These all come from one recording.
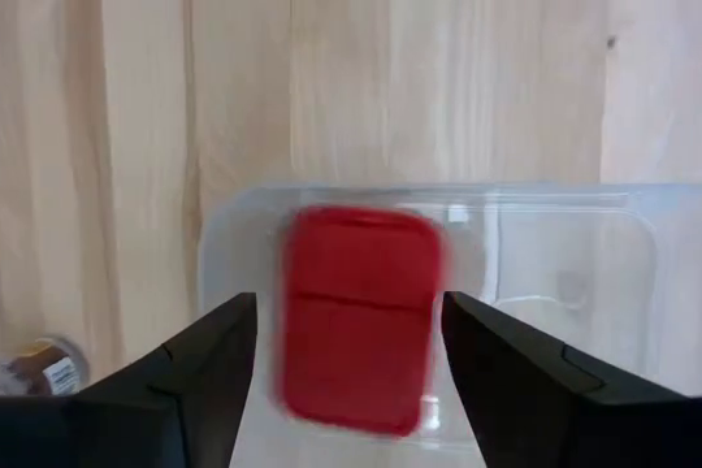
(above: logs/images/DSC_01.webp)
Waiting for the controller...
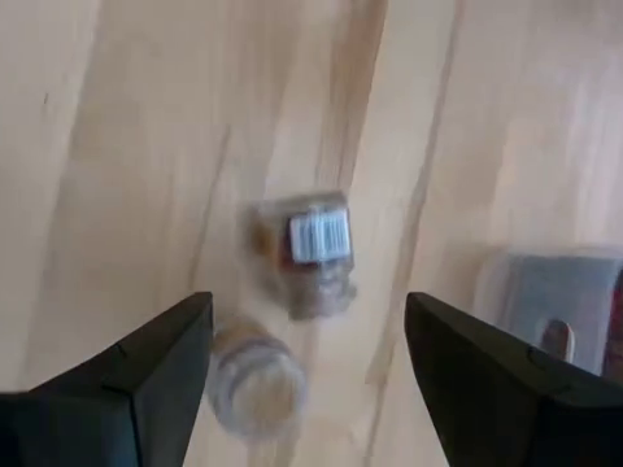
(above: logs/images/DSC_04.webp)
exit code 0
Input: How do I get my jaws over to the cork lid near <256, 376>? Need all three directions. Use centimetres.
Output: 1.5 cm left; 5.0 cm down; 3.3 cm forward
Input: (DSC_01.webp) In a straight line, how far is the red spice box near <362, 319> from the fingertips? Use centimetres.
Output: ~1.3 cm
